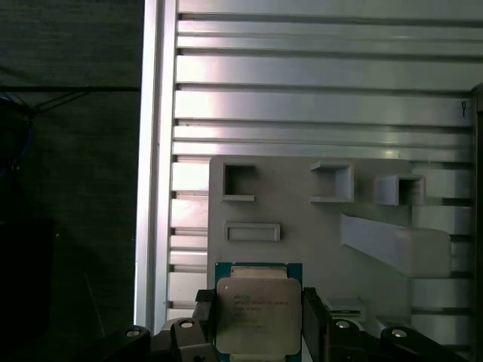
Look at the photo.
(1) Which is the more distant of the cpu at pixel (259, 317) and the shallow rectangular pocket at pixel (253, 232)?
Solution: shallow rectangular pocket
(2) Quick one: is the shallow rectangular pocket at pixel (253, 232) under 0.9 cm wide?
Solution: no
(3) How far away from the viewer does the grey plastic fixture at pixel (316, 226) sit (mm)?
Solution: 319
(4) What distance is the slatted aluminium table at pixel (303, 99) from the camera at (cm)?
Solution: 33.0
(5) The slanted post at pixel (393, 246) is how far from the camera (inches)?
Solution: 7.7
